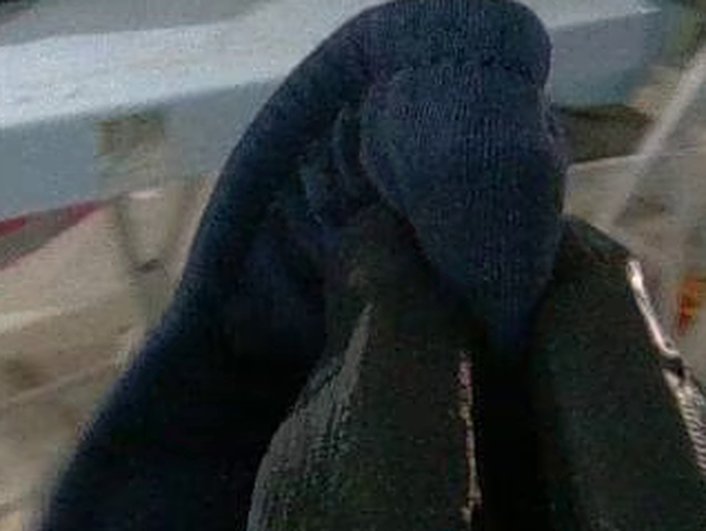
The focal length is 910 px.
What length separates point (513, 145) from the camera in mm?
71

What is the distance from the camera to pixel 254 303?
4.20 inches

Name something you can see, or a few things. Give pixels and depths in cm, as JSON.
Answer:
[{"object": "dark garment", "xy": [436, 145], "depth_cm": 7.1}]

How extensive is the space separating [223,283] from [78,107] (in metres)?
0.32

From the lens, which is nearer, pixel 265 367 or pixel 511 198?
pixel 511 198

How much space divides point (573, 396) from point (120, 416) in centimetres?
6.1

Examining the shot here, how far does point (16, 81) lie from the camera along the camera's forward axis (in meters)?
0.41

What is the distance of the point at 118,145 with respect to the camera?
16.05 inches

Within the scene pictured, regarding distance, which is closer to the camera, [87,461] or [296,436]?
[296,436]

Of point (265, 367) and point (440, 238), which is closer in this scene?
point (440, 238)

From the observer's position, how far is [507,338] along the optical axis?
2.89 inches

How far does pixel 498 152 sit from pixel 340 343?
0.064 feet

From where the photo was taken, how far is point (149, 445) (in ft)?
0.35

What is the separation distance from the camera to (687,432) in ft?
0.20

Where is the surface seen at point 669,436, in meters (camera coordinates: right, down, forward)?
(0.022, 0.012, 0.061)

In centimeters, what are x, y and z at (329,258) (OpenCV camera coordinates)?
(-0.2, -0.1, 9.5)

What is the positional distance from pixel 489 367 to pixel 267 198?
0.128 ft

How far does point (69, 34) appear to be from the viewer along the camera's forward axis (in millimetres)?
459
